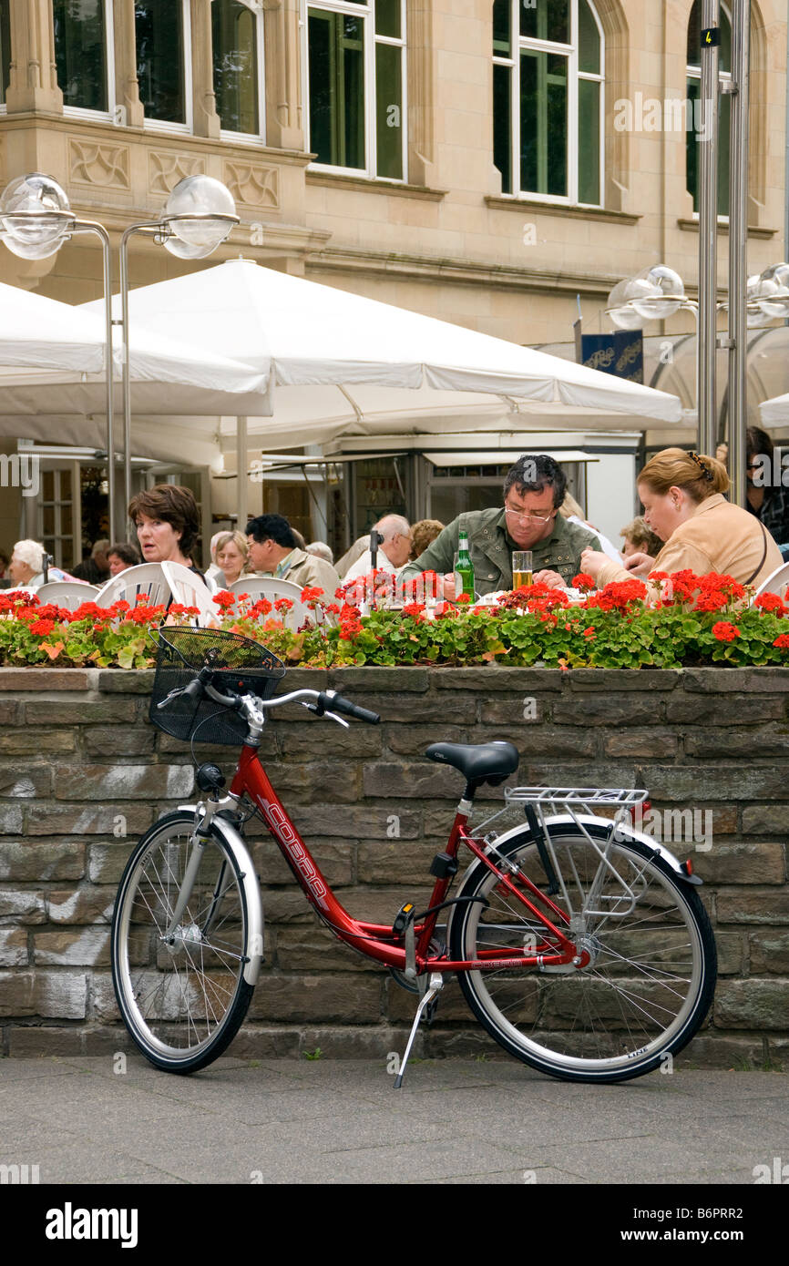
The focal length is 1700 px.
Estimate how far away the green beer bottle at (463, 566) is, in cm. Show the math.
Edge pixels: (467, 532), (470, 602)
True size ≈ 27.2 cm
Size in pixels = sqrt((470 - 467)^2 + (602 - 532)^2) = 70 px
Distance from the camera = focal length * true size / size in pixels = 1700 * 27.2 / 70 = 660.6 cm
